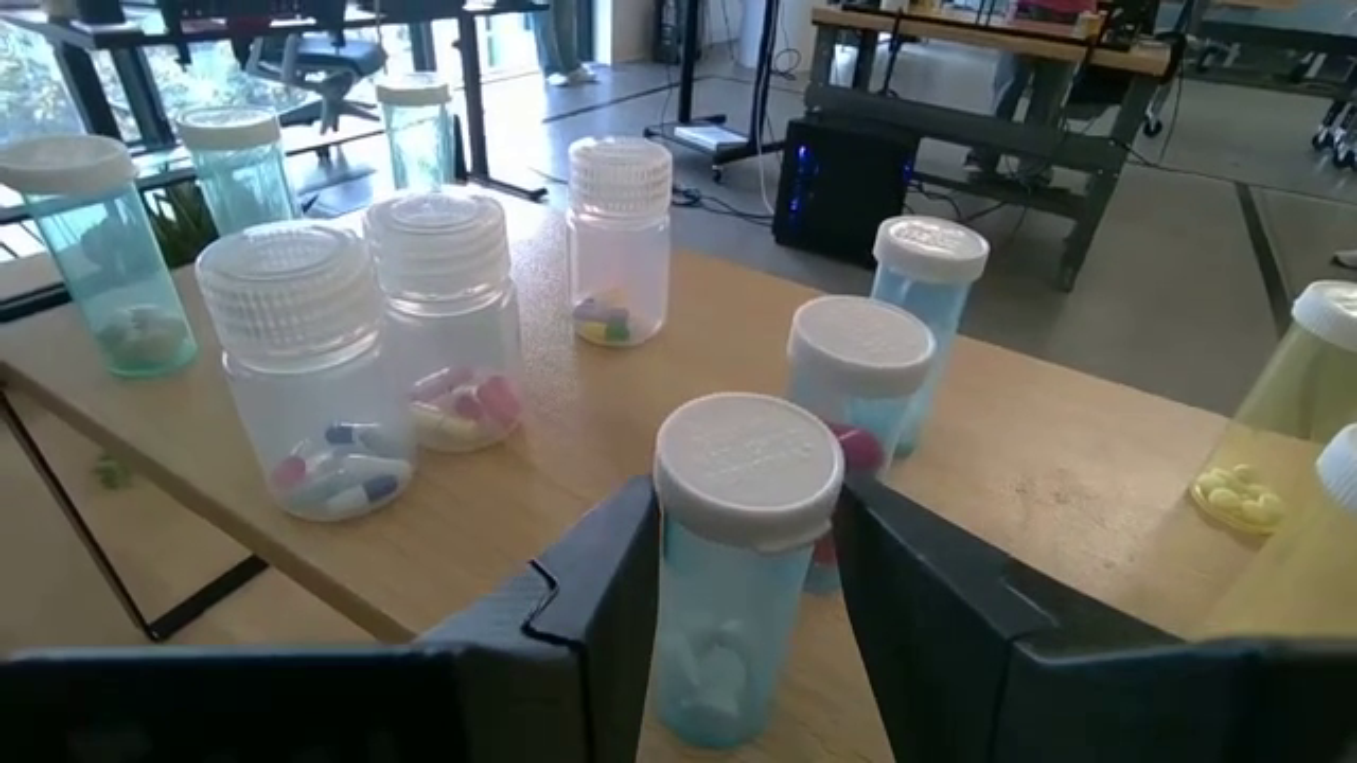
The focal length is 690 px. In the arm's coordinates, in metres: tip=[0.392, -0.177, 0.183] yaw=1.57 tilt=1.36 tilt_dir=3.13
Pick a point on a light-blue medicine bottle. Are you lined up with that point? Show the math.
Light-blue medicine bottle: at (732, 573)
Going straight down, the gripper lands at: (757, 499)
Offset right in the picture ≈ -0.004 m
Offset up in the picture ≈ -0.015 m
Picture right, in the arm's axes = (cos(yaw), sin(yaw)) = (cos(1.57), sin(1.57)) = (0.001, 1.000)
Picture up, in the arm's axes = (-sin(yaw), cos(yaw)) = (-1.000, 0.001)
Move = offset right * picture right + offset up * picture up = -0.004 * (0.001, 1.000) + (-0.015) * (-1.000, 0.001) = (0.015, -0.004) m
New position = tip + move = (0.392, -0.177) + (0.015, -0.004) = (0.407, -0.181) m
Distance to move = sqrt(0.015^2 + (-0.004)^2) = 0.016 m
Lined up (within 0.02 m)? 0.016 < 0.02, so yes
